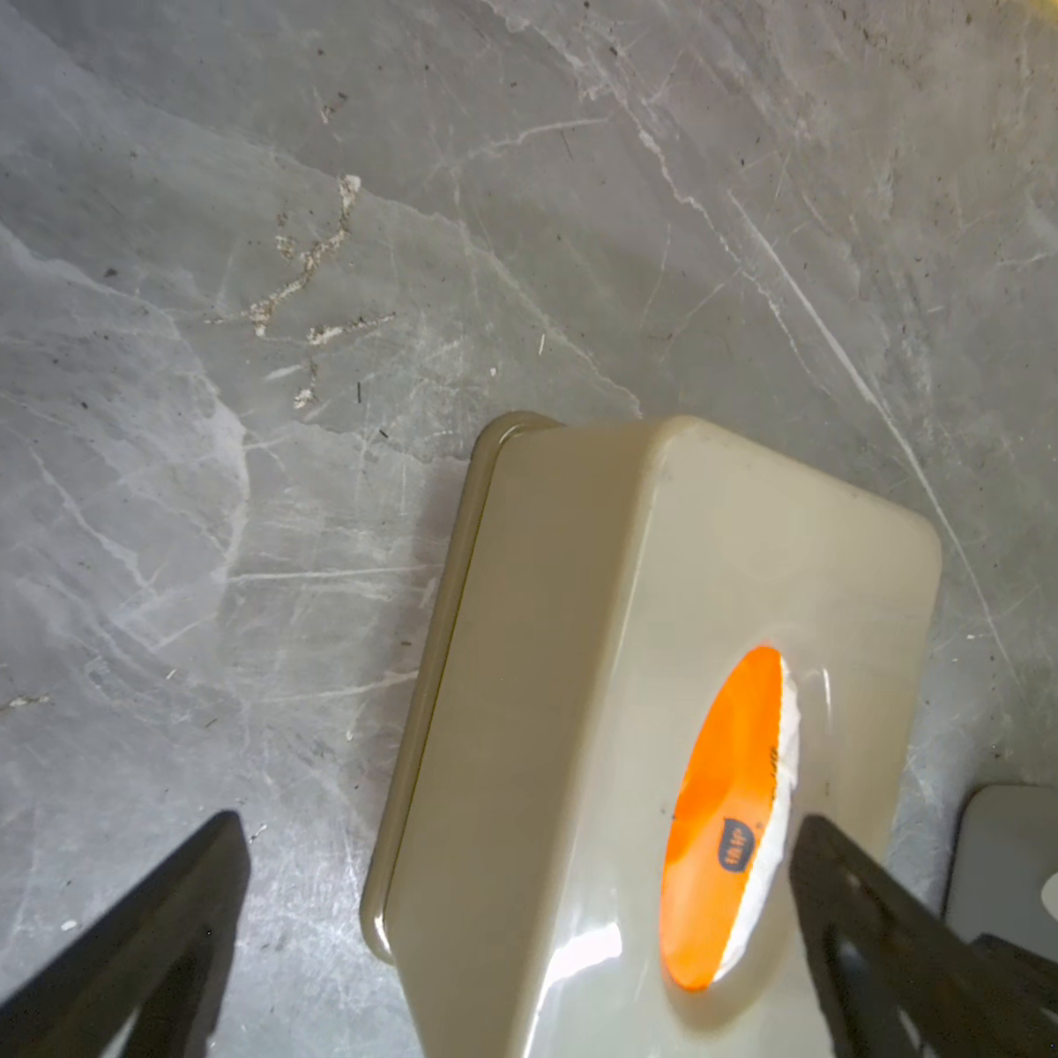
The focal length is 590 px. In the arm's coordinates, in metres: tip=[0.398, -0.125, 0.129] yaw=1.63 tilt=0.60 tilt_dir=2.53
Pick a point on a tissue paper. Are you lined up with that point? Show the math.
Tissue paper: at (786, 749)
Where the gripper would land if lowered vertically: (374, 663)
Gap right in the picture ≈ 0.108 m
Gap up in the picture ≈ -0.017 m
Picture right, in the arm's axes = (cos(yaw), sin(yaw)) = (cos(1.63), sin(1.63)) = (-0.059, 0.998)
Picture up, in the arm's axes = (-sin(yaw), cos(yaw)) = (-0.998, -0.059)
Move = gap right × picture right + gap up × picture up = 0.108 × (-0.059, 0.998) + (-0.017) × (-0.998, -0.059) = (0.011, 0.109) m
Target = tip + move = (0.398, -0.125) + (0.011, 0.109) = (0.409, -0.016) m
Distance to move = √(0.011² + 0.109²) = 0.110 m
Lined up (within 0.02 m)? 0.110 ≥ 0.02, so no
